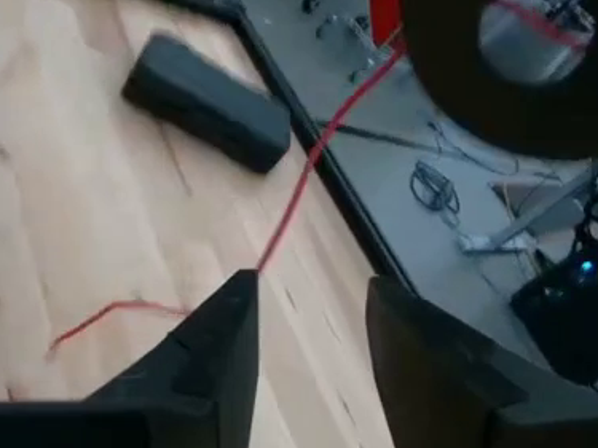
the dark block @ column 209, row 106 offset from the jaw tips along pointing direction: 14 in.
required lateral move for the dark block @ column 209, row 106: Left.
